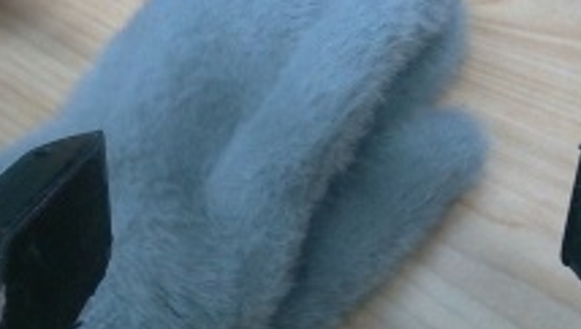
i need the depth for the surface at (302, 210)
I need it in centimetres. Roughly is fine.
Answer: 14 centimetres
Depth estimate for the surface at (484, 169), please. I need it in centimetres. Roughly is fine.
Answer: 20 centimetres
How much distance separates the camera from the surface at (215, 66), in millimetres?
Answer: 156 millimetres
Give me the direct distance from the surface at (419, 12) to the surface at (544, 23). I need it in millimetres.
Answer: 99 millimetres
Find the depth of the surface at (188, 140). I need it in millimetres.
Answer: 149 millimetres
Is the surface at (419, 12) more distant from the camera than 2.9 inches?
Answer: yep
